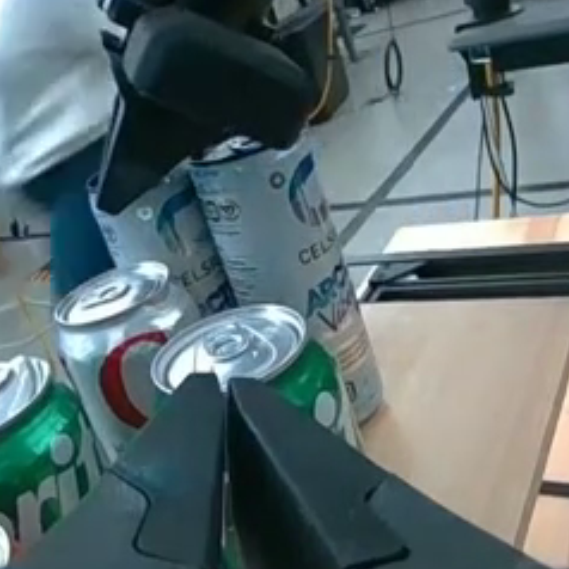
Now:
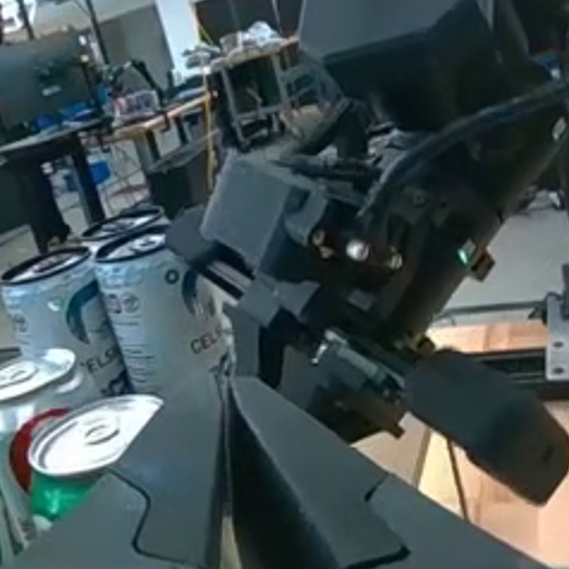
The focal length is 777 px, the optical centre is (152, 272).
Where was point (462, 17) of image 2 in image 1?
moved
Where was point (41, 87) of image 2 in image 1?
out of view
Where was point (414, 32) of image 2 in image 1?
moved
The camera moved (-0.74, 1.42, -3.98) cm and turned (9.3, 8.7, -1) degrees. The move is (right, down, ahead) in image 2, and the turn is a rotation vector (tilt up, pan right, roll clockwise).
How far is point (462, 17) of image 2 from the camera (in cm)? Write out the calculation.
Match in image 1: it moved, so can't triangulate
Depth by eye ≈ 23.2 cm
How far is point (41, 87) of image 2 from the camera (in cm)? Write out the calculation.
Match in image 1: out of view, so can't triangulate
Depth by eye ≈ 417.6 cm
